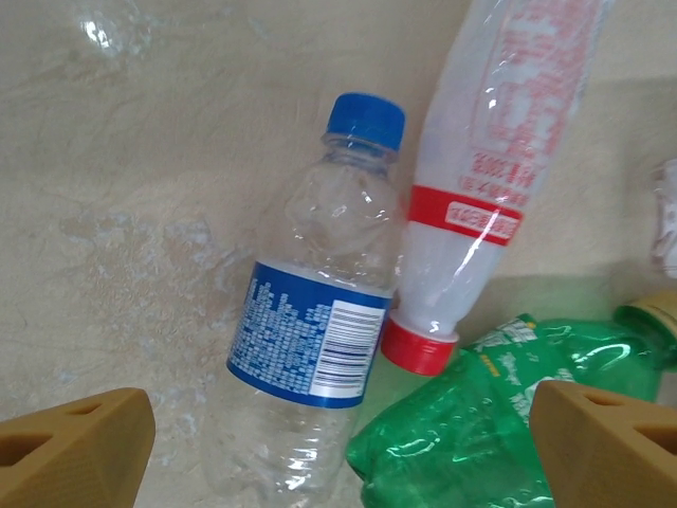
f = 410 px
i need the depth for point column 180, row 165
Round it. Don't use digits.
nineteen centimetres
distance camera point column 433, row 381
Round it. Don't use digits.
eighteen centimetres
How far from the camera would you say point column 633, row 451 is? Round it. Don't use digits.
six centimetres
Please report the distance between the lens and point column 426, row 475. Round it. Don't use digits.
fifteen centimetres
